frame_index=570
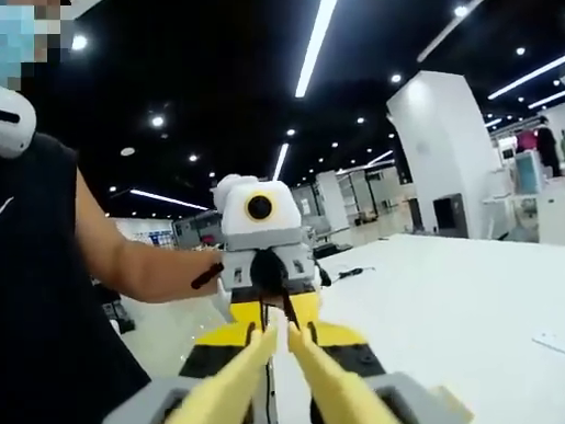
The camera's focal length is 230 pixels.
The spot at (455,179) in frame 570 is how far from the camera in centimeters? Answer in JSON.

{"result_cm": 227}

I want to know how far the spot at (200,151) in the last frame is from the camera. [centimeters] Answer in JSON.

{"result_cm": 378}

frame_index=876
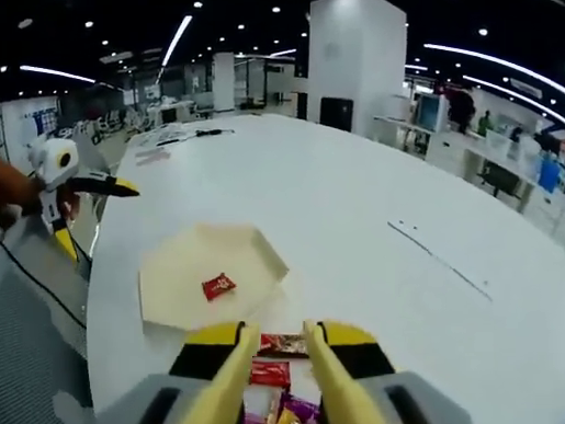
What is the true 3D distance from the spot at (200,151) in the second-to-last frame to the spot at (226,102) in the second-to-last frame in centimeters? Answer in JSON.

{"result_cm": 134}

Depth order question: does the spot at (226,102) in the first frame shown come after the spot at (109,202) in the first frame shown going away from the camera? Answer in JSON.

{"result": false}

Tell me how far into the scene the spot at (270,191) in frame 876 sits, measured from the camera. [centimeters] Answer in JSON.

{"result_cm": 56}

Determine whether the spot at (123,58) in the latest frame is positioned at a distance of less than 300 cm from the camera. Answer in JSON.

{"result": false}

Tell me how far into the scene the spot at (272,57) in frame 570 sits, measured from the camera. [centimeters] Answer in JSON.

{"result_cm": 209}

